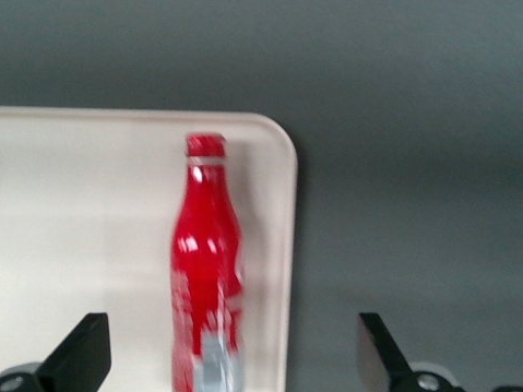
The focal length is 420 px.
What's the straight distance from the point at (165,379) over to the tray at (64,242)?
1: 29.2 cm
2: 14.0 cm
2

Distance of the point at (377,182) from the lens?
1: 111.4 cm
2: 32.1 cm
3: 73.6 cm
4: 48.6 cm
2

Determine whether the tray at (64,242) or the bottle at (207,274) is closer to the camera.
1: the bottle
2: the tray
1

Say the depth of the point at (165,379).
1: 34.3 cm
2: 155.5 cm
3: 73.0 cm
1

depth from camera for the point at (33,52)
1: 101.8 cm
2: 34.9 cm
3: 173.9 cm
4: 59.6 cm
2

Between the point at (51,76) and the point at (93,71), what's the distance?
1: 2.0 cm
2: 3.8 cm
2

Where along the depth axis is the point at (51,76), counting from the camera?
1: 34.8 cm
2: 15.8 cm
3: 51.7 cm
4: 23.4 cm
1

